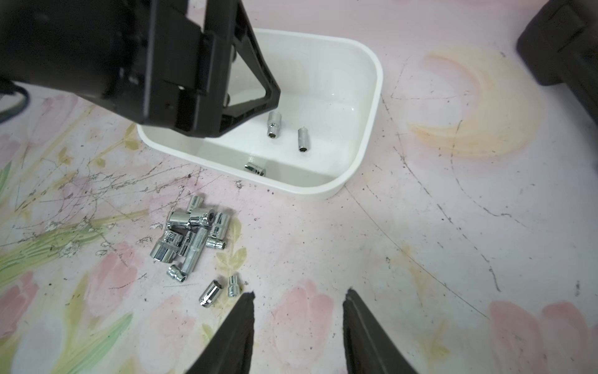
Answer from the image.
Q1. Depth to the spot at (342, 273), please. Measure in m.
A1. Approximately 0.206 metres.

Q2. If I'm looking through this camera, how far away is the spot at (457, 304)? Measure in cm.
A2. 18.4 centimetres, roughly.

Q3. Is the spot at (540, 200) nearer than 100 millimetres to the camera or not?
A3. No

